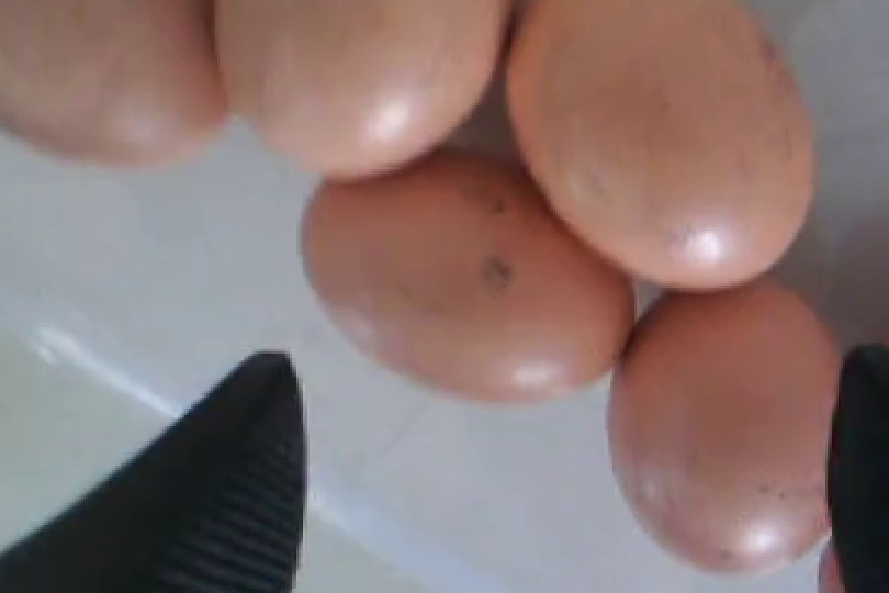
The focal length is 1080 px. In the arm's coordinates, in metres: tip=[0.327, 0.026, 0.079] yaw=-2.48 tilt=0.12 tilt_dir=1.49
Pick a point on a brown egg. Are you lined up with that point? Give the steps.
Brown egg: at (661, 124)
Going straight down, the gripper lands at: (591, 237)
Gap right in the image: about 0.008 m
Gap up in the image: about 0.020 m
Image right, in the arm's axes = (cos(yaw), sin(yaw)) = (cos(-2.48), sin(-2.48)) = (-0.789, -0.614)
Image up, in the arm's axes = (-sin(yaw), cos(yaw)) = (0.614, -0.789)
Move = gap right * image right + gap up * image up = 0.008 * (-0.789, -0.614) + 0.020 * (0.614, -0.789) = (0.006, -0.021) m
Target = tip + move = (0.327, 0.026) + (0.006, -0.021) = (0.333, 0.005) m
Length of the move = sqrt(0.006^2 + (-0.021)^2) = 0.022 m
Lined up (within 0.02 m)? 0.022 >= 0.02, so no
